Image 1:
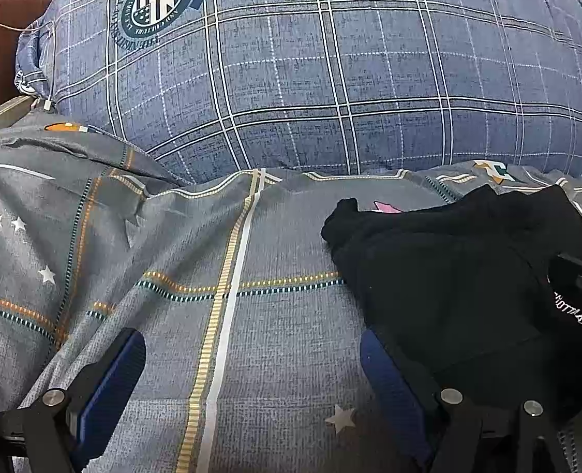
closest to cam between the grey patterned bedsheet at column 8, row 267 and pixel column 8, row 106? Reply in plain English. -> It looks like the grey patterned bedsheet at column 8, row 267 is nearer.
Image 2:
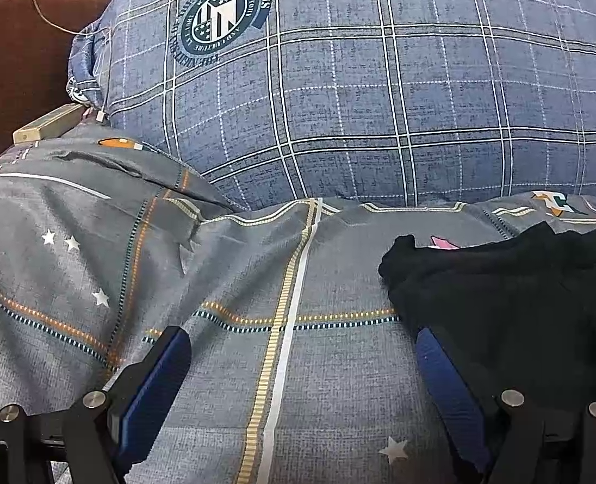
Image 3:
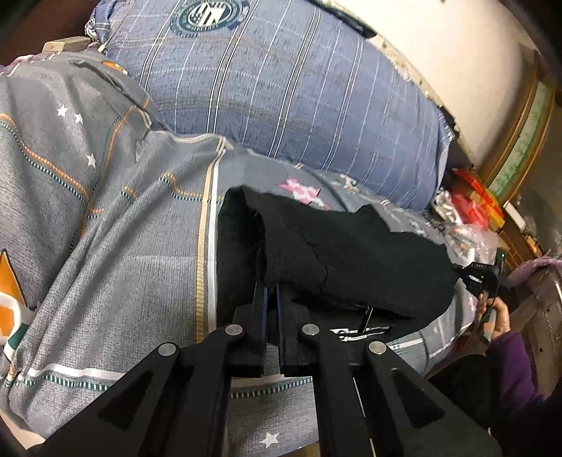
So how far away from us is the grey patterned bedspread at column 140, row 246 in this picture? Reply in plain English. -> I'd say 17.2 centimetres.
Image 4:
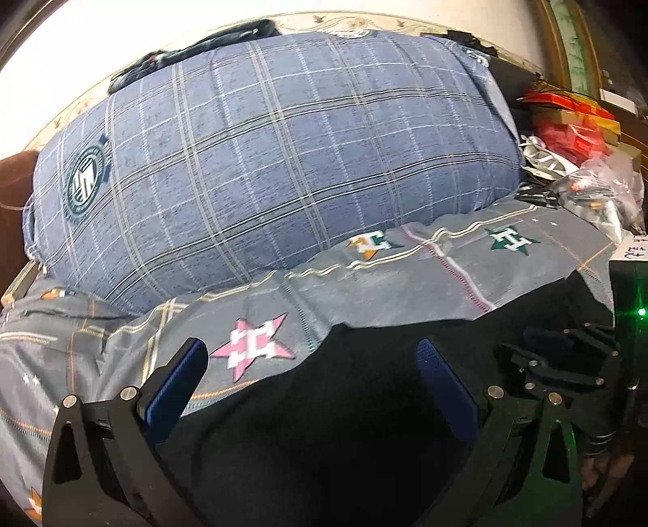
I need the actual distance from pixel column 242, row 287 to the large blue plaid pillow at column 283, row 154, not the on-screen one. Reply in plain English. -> The distance is about 22.8 centimetres.
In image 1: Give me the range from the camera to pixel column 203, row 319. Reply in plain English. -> The depth is 21.8 centimetres.
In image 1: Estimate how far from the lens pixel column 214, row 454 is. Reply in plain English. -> The camera is 13.7 centimetres from pixel column 214, row 454.
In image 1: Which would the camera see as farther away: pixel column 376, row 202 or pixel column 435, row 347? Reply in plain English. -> Farther: pixel column 376, row 202
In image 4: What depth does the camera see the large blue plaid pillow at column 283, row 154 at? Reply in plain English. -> 37.6 centimetres or so.
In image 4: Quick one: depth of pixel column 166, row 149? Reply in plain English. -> Looks like 33.5 centimetres.
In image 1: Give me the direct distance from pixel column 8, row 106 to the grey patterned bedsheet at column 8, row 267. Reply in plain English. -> They're about 37.1 centimetres apart.
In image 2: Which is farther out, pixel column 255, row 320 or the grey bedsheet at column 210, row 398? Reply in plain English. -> Pixel column 255, row 320 is deeper.
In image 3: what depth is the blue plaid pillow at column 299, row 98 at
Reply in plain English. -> Looks like 42.5 centimetres.
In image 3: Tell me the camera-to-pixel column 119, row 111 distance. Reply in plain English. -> Pixel column 119, row 111 sits about 21.9 centimetres away.
